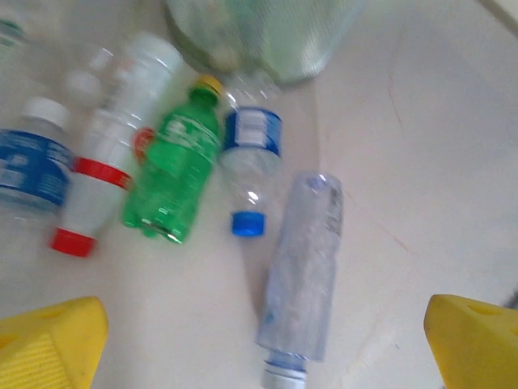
Were this image turned on its side clockwise, would the red cap at (67,242) be shown above or below the bottle at (294,326)?
A: above
B: below

A

If the bottle at (294,326) is towed to the right on screen, is it being pulled toward the red cap at (67,242)?
A: no
B: yes

A

